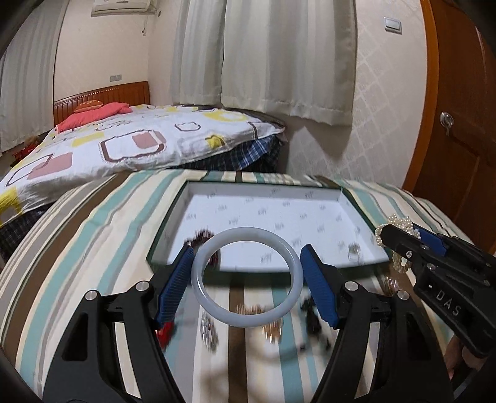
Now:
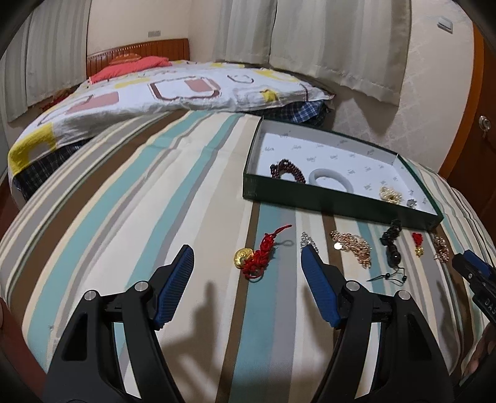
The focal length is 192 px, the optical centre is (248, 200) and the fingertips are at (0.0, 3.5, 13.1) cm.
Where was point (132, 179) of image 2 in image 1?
[75, 258]
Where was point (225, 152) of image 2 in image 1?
[149, 226]
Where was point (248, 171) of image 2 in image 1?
[154, 255]
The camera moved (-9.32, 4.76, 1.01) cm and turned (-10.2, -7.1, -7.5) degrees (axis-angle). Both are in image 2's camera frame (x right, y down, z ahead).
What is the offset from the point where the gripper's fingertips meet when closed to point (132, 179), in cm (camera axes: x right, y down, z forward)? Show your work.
Match in image 1: (75, 258)
Lens distortion: too large to triangulate
Depth by eye ≈ 22.9 cm
Right of the camera ≈ -16.1 cm
Down from the camera ≈ -2.9 cm
Offset = (right, down, depth) - fingertips = (-16.1, -2.9, 22.9) - (0.0, 3.5, 13.1) = (-16.1, -6.4, 9.8) cm
Is that point where the fingertips would close? no
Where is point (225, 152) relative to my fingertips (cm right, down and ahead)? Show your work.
Match in image 1: (149, 226)
Lens distortion: too large to triangulate
Depth by eye ≈ 29.8 cm
Right of the camera ≈ -3.6 cm
Down from the camera ≈ -7.6 cm
Offset = (right, down, depth) - fingertips = (-3.6, -7.6, 29.8) - (0.0, 3.5, 13.1) = (-3.6, -11.1, 16.7) cm
Is that point where the fingertips would close? no
